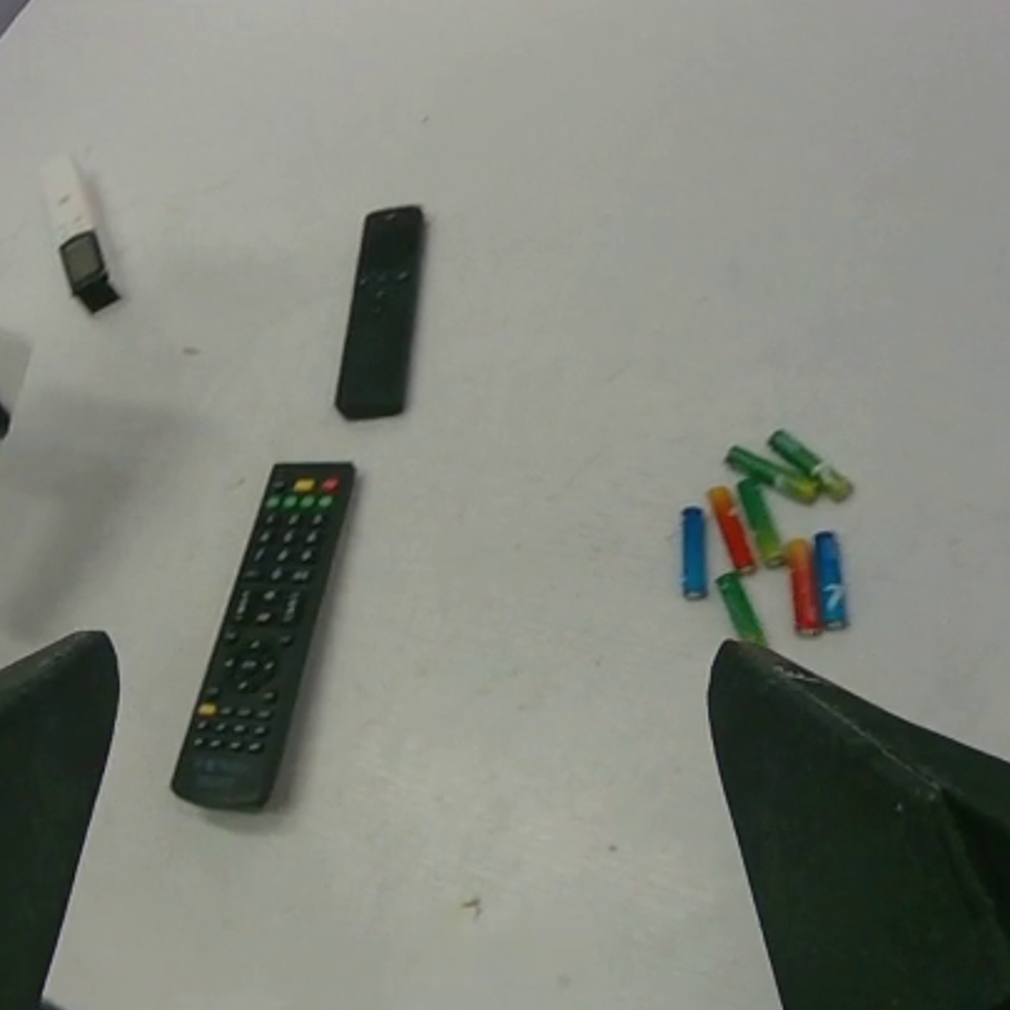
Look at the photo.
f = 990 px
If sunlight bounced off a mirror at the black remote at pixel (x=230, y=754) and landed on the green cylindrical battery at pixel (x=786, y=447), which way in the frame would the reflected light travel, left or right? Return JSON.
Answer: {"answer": "right"}
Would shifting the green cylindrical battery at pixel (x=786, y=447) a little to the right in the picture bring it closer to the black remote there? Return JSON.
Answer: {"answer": "no"}
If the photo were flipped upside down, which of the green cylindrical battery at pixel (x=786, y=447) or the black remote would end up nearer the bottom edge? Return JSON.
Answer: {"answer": "the green cylindrical battery"}
